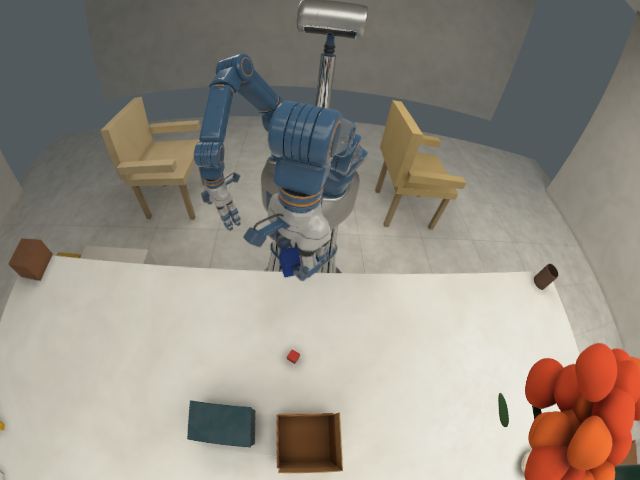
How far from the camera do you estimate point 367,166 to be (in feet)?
9.873

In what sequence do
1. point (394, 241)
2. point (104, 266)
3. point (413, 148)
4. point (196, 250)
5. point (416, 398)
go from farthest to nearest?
1. point (394, 241)
2. point (196, 250)
3. point (413, 148)
4. point (104, 266)
5. point (416, 398)

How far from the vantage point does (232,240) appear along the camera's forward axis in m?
2.182

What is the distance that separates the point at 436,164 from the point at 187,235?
2.298 meters

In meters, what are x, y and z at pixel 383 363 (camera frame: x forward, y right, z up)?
(0.950, 0.238, -0.464)

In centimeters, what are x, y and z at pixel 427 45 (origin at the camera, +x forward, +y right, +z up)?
(372.3, 186.5, 337.5)

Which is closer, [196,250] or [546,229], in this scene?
[196,250]

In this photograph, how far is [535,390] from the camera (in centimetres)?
36.1

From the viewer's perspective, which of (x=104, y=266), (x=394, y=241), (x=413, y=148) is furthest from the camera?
(x=394, y=241)

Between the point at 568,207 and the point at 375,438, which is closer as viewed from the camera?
the point at 375,438

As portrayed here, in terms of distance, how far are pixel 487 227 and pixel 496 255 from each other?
1.245ft

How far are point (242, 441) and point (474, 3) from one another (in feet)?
19.323

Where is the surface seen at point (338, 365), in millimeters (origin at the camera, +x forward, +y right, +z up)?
(934, 67, -456)

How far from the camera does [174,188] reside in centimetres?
250.1

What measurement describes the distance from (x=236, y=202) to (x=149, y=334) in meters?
1.711

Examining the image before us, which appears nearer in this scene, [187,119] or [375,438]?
[375,438]

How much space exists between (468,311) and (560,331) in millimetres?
672

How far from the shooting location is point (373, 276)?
1.192 meters

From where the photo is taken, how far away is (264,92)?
846 mm

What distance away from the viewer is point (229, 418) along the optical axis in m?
0.666

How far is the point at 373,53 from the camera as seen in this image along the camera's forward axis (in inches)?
154.26

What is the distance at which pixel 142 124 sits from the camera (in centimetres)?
190.8

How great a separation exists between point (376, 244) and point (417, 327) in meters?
1.301
